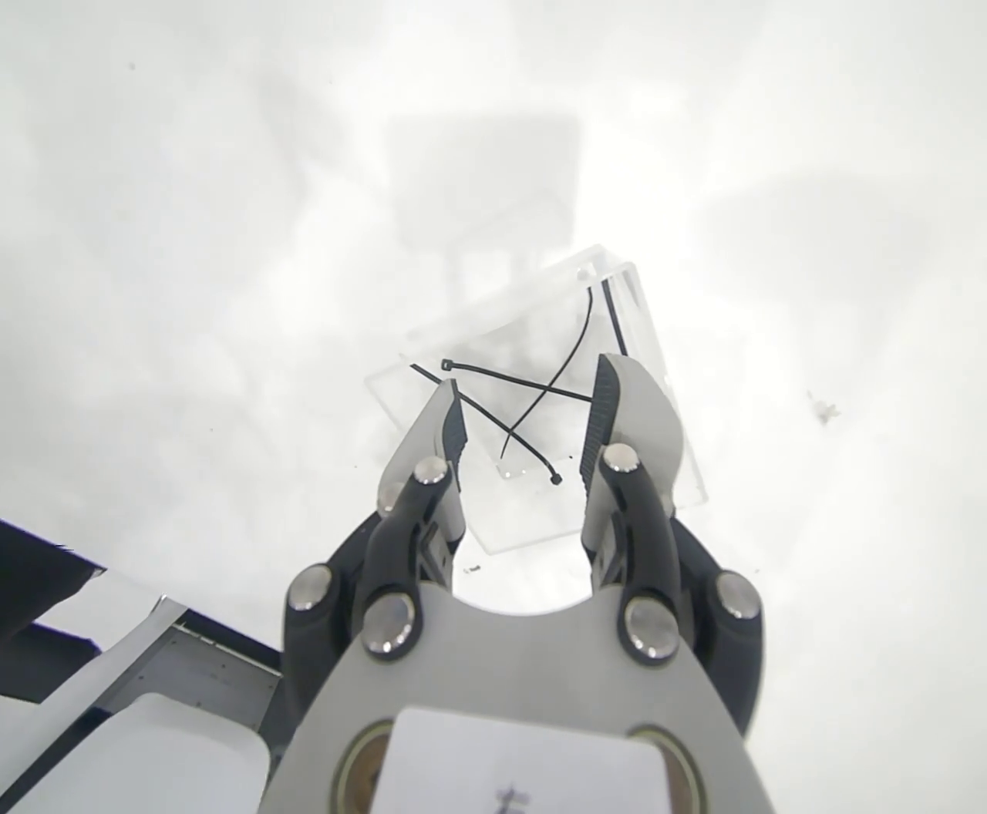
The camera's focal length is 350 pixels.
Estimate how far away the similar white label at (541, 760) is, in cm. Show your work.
Real span ≈ 3.5 cm
Endpoints: (385, 760), (662, 760)
Span in pixels = 662 - 385 = 277 px
Depth = focal length × real span / span in pixels = 350 × 3.5 / 277 = 4.4 cm
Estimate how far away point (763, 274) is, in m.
0.13
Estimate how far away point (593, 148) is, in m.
0.12
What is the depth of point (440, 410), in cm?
10.4
